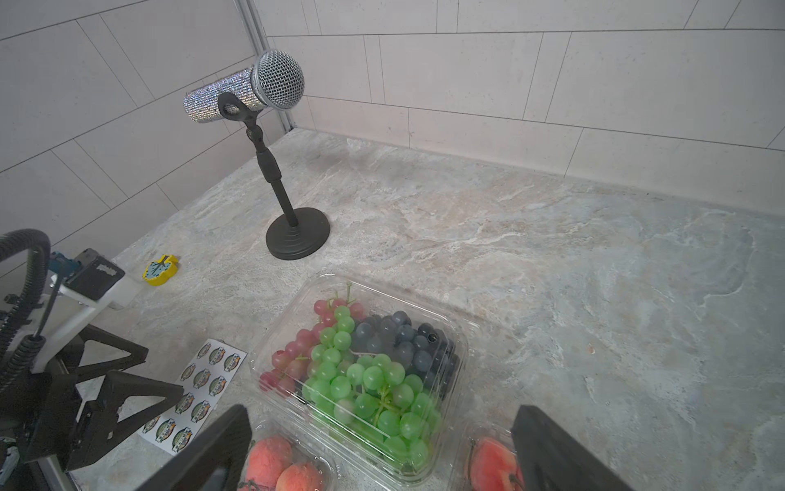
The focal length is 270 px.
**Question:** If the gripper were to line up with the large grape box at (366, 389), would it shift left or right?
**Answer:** That's left.

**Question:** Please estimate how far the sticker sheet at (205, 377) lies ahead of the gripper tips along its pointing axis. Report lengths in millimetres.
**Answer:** 192mm from the fingertips.

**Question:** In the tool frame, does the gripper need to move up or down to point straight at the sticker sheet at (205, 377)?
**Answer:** Shift down.

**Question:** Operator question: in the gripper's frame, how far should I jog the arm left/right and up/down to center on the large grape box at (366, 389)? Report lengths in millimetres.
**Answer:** It's 14mm left and 121mm down.

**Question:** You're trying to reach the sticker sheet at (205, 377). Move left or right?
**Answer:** Confirmed: left.

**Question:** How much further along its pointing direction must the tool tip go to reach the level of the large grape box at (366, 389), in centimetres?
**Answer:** The large grape box at (366, 389) is 11.2cm ahead.

